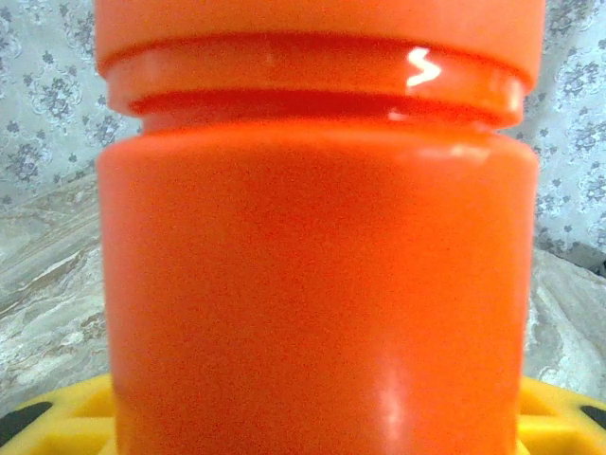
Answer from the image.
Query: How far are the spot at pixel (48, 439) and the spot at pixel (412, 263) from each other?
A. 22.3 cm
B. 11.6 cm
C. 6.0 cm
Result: C.
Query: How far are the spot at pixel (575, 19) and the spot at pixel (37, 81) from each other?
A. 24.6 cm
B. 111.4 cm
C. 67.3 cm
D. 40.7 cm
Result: C.
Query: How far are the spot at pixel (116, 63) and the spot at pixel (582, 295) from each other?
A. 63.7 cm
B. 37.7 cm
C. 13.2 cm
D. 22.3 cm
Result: A.
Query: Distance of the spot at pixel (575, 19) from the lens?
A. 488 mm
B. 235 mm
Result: A.
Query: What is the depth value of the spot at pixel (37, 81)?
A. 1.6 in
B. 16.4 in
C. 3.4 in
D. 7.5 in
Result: B.
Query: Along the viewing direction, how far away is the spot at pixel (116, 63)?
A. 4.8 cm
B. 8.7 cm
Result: A.
